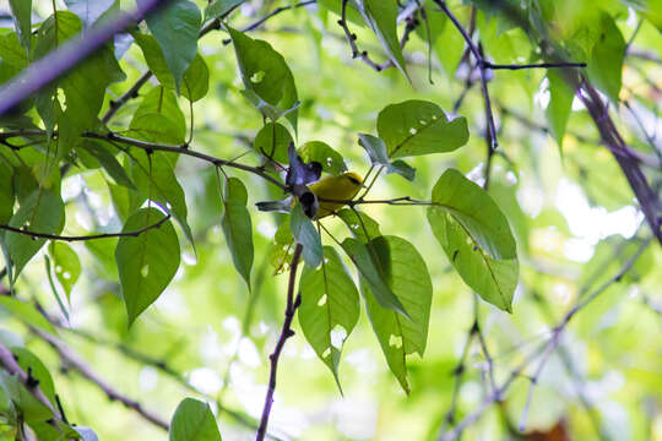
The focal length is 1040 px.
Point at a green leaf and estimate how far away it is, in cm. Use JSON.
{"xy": [412, 300], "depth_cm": 65.2}
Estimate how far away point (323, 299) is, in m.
0.669
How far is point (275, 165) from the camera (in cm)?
66.0
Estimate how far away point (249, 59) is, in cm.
67.0
